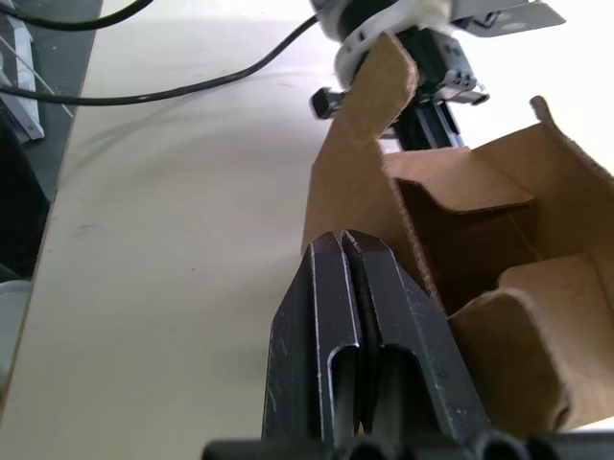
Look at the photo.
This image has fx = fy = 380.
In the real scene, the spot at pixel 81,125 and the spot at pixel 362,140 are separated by 0.197 m, point to point.
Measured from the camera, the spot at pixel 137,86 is 0.243 m away.
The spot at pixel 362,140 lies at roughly 0.103 m from the camera.
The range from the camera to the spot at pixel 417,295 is 0.066 m.
